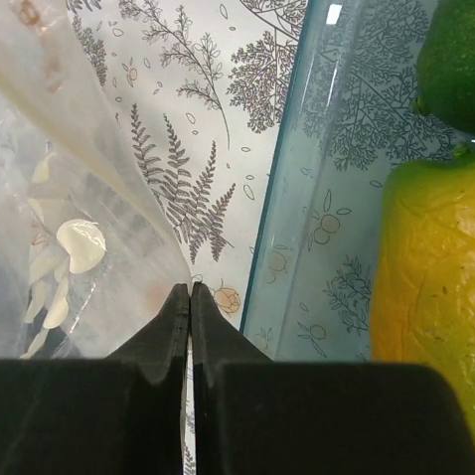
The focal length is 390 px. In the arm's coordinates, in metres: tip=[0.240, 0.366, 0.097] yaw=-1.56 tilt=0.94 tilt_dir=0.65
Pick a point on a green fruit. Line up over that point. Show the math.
Green fruit: pixel (465, 60)
Going straight down, the gripper lands at: (287, 258)
Error right in the image ≈ 0.079 m
Error up in the image ≈ 0.075 m
Image right, in the arm's axes = (cos(yaw), sin(yaw)) = (cos(-1.56), sin(-1.56)) = (0.011, -1.000)
Image up, in the arm's axes = (-sin(yaw), cos(yaw)) = (1.000, 0.011)
Move = error right × image right + error up × image up = 0.079 × (0.011, -1.000) + 0.075 × (1.000, 0.011) = (0.076, -0.078) m
Target = tip + move = (0.240, 0.366) + (0.076, -0.078) = (0.316, 0.288) m
Distance to move = √(0.076² + (-0.078)²) = 0.109 m
Lined up before moving (within 0.02 m)? 0.109 ≥ 0.02, so no
